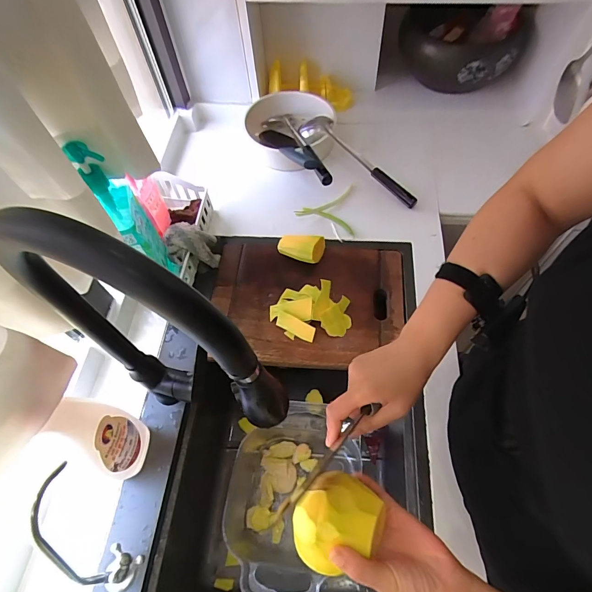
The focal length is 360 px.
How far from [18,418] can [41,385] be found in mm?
32

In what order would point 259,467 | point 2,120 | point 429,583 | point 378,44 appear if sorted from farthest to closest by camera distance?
point 378,44 → point 259,467 → point 2,120 → point 429,583

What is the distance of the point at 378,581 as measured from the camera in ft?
1.016

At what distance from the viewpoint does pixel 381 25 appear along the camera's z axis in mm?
845

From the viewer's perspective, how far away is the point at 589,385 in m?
0.290

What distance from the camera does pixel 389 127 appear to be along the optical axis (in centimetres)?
99.0

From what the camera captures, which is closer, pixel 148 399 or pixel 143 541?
pixel 143 541

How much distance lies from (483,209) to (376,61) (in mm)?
753

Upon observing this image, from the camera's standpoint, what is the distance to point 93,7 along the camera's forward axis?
57.4 centimetres

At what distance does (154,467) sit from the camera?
54.0cm

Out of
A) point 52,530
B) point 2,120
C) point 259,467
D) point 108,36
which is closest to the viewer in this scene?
point 2,120

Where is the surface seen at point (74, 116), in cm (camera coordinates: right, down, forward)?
(-27.1, -21.8, 47.9)

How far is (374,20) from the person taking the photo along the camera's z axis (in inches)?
32.71

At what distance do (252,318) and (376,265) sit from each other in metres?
0.265

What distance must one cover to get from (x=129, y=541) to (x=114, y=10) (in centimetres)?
103.6

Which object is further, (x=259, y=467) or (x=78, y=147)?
(x=259, y=467)

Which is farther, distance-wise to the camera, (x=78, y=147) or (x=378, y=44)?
(x=378, y=44)

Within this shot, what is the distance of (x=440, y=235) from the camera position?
29.88 inches

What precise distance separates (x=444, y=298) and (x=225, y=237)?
52.1cm

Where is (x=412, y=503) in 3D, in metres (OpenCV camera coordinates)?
(0.171, 0.305, 0.493)

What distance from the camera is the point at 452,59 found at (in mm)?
952

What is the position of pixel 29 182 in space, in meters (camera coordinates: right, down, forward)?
(-0.274, -0.115, 0.398)

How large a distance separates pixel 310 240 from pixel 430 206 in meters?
0.299
